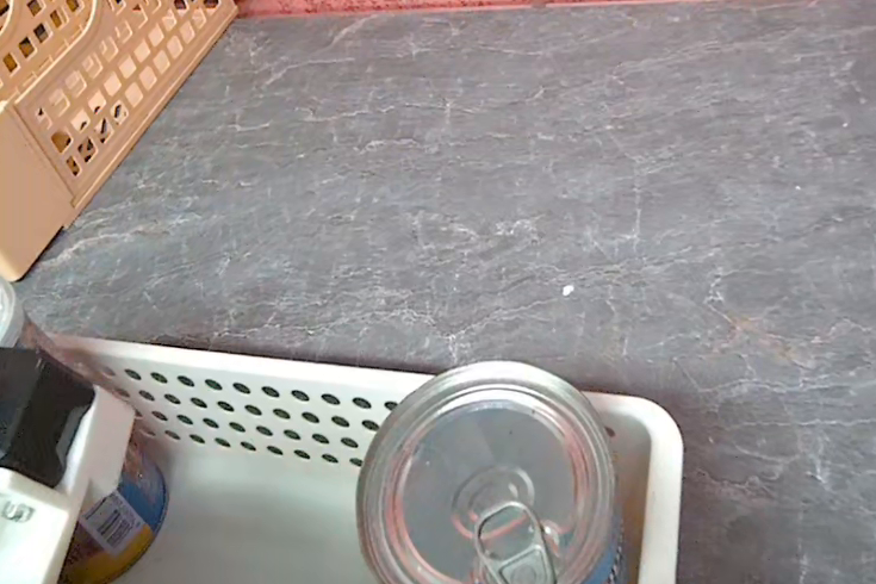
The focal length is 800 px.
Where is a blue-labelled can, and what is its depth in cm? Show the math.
Pixel: (489, 501)
Edges: (377, 577), (623, 528)
Apparent span = sqrt((623 - 377)^2 + (577 - 528)^2) = 251 px
Real span: about 7.7 cm
Depth = focal length * real span / apparent span = 800 * 7.7 / 251 = 24.5 cm
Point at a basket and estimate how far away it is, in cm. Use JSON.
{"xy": [259, 430], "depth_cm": 38.0}
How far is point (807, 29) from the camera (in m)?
0.580
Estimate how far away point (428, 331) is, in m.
0.452
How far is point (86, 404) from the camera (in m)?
0.247
